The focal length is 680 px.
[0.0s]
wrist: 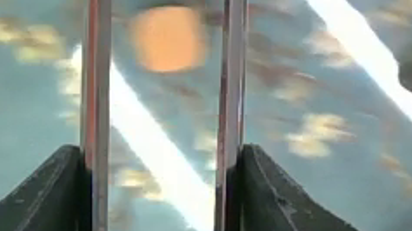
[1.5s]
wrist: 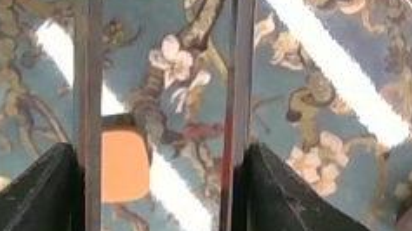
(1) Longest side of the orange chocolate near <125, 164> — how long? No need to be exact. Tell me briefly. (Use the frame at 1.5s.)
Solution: In real life, the orange chocolate near <125, 164> is about 3 centimetres long.
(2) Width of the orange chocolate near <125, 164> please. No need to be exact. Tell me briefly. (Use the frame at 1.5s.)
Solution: The width of the orange chocolate near <125, 164> is 2 centimetres.
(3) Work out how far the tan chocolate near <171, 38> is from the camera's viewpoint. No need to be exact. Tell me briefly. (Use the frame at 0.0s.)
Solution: The estimated depth of the tan chocolate near <171, 38> from the camera is 29 centimetres.
